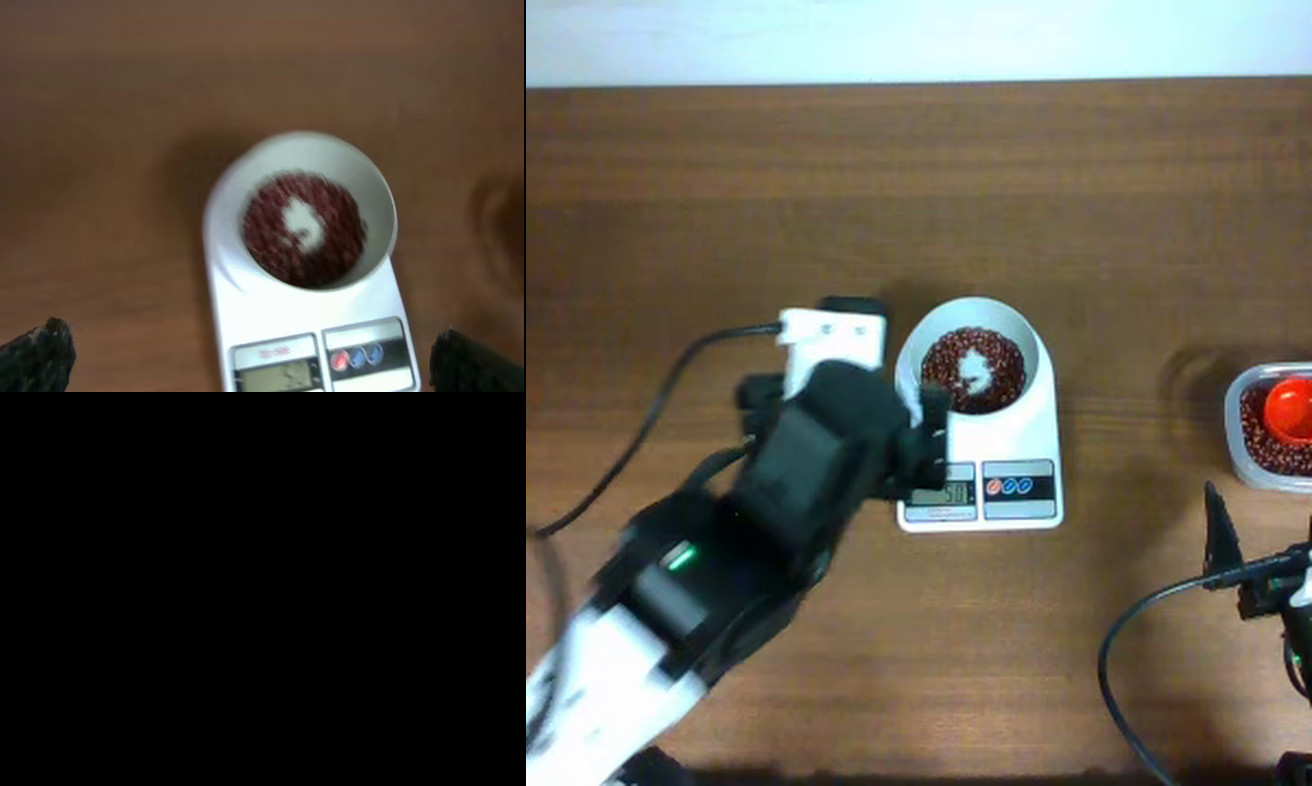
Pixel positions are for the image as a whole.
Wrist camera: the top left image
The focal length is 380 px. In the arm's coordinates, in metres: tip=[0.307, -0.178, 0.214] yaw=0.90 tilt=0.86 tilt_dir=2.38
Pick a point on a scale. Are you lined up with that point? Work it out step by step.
Scale: pixel (317, 365)
Spot straight below the gripper: (227, 364)
Error right in the image ≈ 0.068 m
Error up in the image ≈ 0.001 m
Image right, in the arm's axes = (cos(yaw), sin(yaw)) = (cos(0.90), sin(0.90)) = (0.622, 0.783)
Image up, in the arm's axes = (-sin(yaw), cos(yaw)) = (-0.783, 0.622)
Move = error right · image right + error up · image up = 0.068 · (0.622, 0.783) + 0.001 · (-0.783, 0.622) = (0.042, 0.054) m
Target = tip + move = (0.307, -0.178) + (0.042, 0.054) = (0.349, -0.124) m
Length of the move = √(0.042² + 0.054²) = 0.068 m
Lined up (within 0.02 m)? 0.068 ≥ 0.02, so no
